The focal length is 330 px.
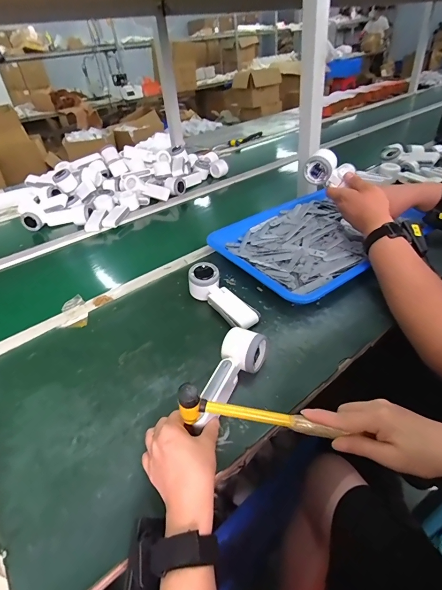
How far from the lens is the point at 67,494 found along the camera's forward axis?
384 millimetres

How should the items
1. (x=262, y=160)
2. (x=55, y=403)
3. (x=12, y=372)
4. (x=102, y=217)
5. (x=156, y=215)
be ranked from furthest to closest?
(x=262, y=160), (x=156, y=215), (x=102, y=217), (x=12, y=372), (x=55, y=403)

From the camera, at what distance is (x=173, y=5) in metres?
1.047

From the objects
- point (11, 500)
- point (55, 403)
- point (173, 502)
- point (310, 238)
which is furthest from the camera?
point (310, 238)

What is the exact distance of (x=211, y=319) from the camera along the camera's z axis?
60.6 cm

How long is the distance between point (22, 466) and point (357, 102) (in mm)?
2533

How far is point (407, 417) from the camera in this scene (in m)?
0.324

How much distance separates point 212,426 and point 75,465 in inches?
7.09

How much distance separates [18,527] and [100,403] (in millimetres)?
158

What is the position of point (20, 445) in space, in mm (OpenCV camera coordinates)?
(-267, 200, 436)

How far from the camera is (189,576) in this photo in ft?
0.879

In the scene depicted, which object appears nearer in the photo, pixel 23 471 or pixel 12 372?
pixel 23 471

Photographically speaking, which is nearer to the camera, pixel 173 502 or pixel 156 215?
pixel 173 502

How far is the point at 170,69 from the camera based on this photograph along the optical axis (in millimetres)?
1217

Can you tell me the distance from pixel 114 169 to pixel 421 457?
1193 mm

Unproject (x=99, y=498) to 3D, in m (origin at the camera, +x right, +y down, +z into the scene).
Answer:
(-0.140, 0.234, 0.377)

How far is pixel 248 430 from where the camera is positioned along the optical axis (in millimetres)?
419

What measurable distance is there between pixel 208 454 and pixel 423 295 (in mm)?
393

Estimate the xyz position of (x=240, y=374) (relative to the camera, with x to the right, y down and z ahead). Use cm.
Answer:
(2.8, 11.8, 48.7)

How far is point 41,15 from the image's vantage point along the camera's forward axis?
1087mm

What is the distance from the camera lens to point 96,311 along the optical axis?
64.0 cm

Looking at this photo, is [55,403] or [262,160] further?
[262,160]

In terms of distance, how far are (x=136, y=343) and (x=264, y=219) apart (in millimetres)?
475
